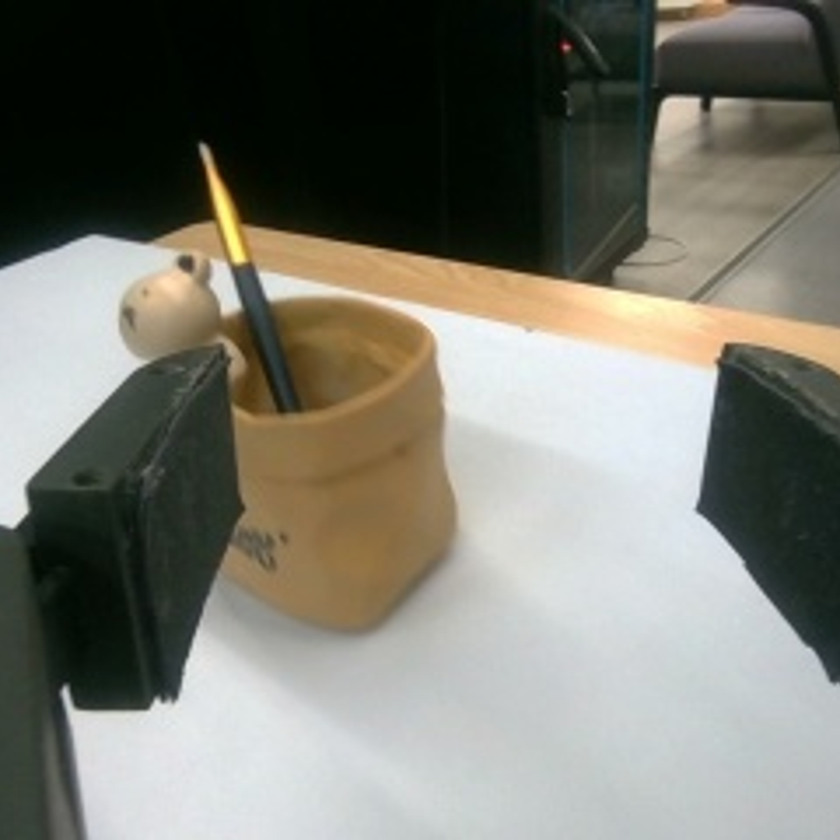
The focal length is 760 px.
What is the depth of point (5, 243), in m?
1.149
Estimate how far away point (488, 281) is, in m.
0.483
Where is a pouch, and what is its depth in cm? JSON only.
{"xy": [334, 474], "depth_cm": 19.2}
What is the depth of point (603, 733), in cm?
18.8
